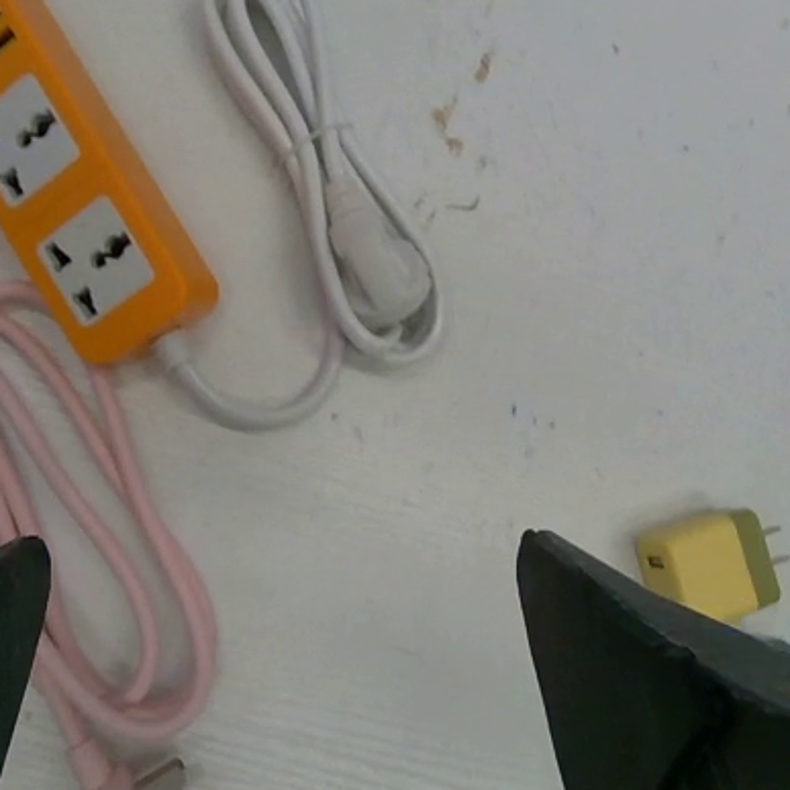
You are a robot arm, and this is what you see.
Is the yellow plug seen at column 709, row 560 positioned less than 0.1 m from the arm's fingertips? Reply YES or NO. NO
